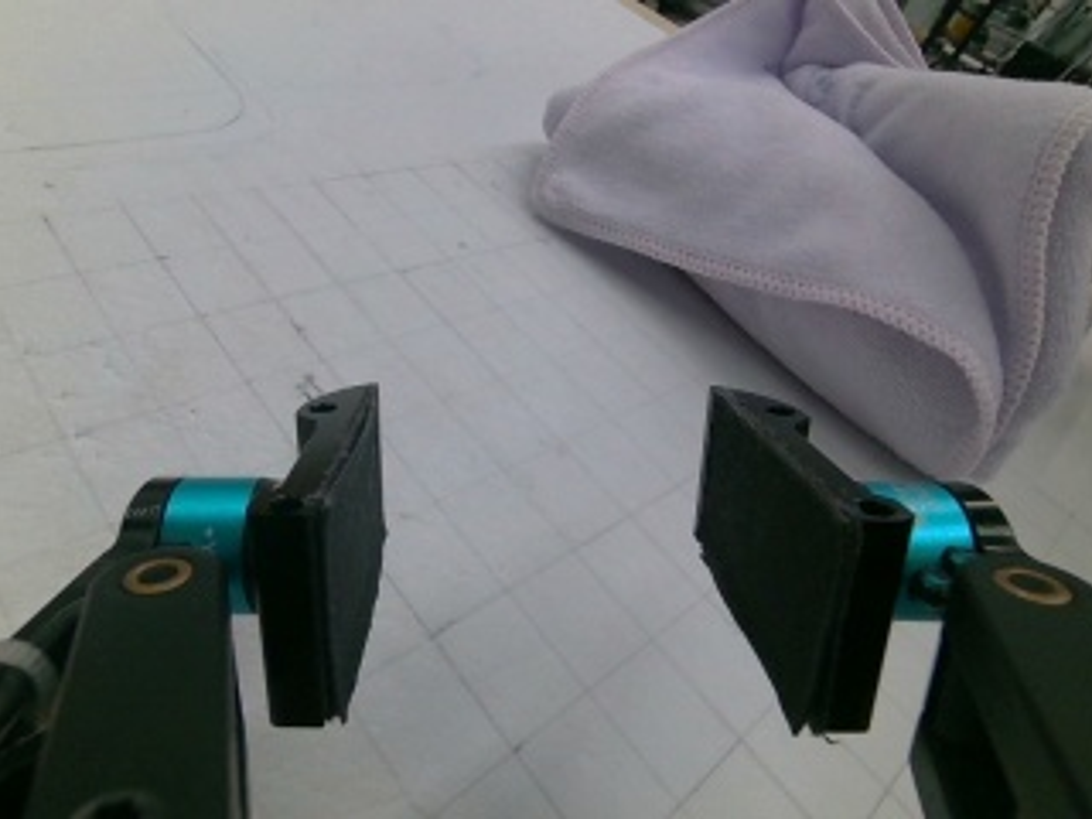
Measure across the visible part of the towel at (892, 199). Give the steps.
Actual size ~ 17.3 cm
Opposite edges: (659, 42), (1087, 330)
Apparent size = sqrt((1087 - 659)**2 + (330 - 42)**2) = 516 px
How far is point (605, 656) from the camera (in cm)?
14.6
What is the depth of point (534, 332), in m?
0.212
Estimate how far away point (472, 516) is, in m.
0.161
